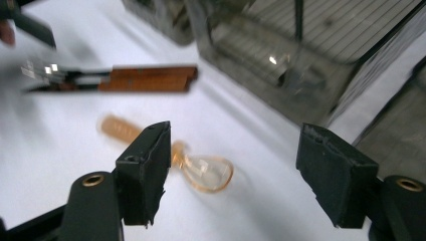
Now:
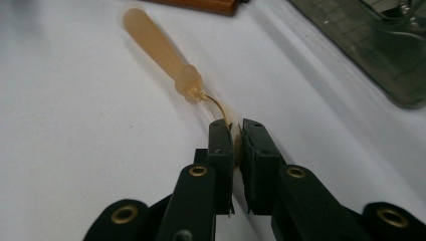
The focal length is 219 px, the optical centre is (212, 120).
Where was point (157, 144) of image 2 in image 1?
hidden
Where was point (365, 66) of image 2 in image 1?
[282, 111]
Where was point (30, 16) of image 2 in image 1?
[32, 122]
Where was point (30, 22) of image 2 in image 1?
[33, 126]
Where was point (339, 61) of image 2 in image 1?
[266, 110]
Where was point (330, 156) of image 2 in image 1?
[271, 181]
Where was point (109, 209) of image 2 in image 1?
on the gripper
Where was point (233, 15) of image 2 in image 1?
[187, 91]
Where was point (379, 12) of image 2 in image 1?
[275, 79]
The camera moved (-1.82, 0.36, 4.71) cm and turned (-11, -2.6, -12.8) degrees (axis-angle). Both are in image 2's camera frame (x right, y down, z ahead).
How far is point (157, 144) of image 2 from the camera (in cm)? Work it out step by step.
Same point in image 1: hidden, so can't triangulate
Depth ~ 12.1 cm
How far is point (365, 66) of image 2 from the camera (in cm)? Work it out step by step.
Same point in image 1: (282, 111)
Lens distortion: small
With the camera's turn undone = (282, 111) rotated by (11, 2.6, 12.8) degrees = (300, 86)
Shift in x = 300 - 365 = -65 px
Pixels from centre = 300 - 212 = 88 px
Depth = (focal length * move right - pixels from centre * move ahead) / shift = (219 * (-1.82) - 88 * 4.71) / (-65) = (-398.58 - 414.48) / (-65) = -813.06 / (-65) = 12.5 cm
